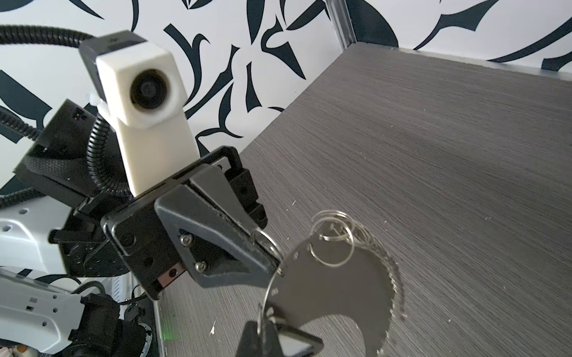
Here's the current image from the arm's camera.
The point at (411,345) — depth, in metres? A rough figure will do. The distance from the camera to the point at (411,345) is 0.29 m.
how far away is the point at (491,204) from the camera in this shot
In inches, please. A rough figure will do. Looking through the camera, the point at (491,204) is about 13 in away.
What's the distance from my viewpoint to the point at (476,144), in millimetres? The distance between the lens and the point at (476,144) is 390 mm.
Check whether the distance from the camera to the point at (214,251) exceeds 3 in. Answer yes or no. Yes
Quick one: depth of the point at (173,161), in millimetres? The camera sees the point at (173,161) at a depth of 164 mm.
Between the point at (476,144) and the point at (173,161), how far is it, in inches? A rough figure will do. The point at (173,161) and the point at (476,144) are 16 in apart.
